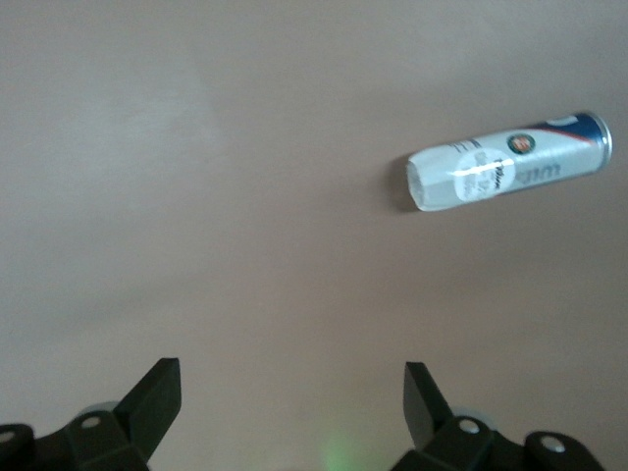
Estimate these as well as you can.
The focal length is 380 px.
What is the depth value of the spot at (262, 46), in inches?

17.2 in

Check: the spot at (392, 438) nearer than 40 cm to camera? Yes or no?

No

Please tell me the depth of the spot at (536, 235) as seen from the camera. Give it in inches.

21.0 in

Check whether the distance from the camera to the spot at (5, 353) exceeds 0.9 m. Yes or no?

No

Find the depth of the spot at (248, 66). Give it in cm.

44.3 cm

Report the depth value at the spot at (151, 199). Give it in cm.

48.7 cm

